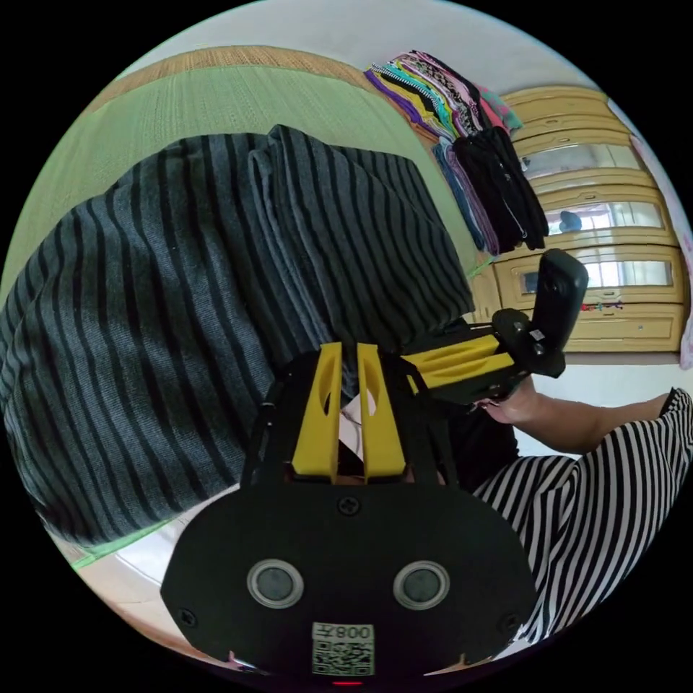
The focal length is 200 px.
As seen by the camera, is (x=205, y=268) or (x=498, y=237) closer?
(x=205, y=268)

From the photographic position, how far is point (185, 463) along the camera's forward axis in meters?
0.100

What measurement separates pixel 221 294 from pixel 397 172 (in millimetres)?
326

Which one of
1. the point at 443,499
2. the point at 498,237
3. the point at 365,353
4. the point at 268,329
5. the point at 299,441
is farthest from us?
the point at 498,237

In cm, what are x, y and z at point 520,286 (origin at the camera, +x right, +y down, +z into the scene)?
(116.0, -44.7, 105.4)

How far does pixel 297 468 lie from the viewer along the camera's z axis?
61 mm

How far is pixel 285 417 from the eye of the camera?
0.078 metres

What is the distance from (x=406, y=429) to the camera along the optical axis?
0.074m

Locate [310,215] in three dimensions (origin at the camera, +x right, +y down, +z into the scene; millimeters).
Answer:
(-41, -140, 178)

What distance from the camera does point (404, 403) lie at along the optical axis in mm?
84

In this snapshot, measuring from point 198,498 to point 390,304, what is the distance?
26.3cm

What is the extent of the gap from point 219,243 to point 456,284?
0.323m

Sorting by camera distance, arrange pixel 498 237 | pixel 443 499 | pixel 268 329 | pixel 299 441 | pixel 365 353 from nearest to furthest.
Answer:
1. pixel 443 499
2. pixel 299 441
3. pixel 365 353
4. pixel 268 329
5. pixel 498 237

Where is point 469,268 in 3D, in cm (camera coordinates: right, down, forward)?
(33.4, -23.7, 48.6)

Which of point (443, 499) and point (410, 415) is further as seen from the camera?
point (410, 415)

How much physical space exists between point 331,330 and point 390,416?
4.84 inches

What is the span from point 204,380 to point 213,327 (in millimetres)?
40

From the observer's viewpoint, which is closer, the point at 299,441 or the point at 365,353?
the point at 299,441

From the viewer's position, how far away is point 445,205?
0.450m

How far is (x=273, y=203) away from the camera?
158mm

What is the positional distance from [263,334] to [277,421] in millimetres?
97

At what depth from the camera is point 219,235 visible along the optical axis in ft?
0.433

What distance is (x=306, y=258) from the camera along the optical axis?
17.9cm
